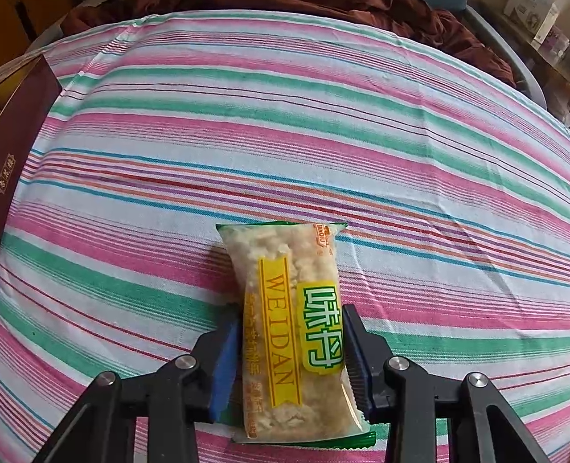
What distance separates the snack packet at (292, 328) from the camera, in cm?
9.9
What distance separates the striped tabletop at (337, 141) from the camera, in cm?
17.2
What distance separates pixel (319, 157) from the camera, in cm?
16.5
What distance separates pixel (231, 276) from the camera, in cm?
13.1
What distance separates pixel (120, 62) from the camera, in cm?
20.9
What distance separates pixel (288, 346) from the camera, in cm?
9.7
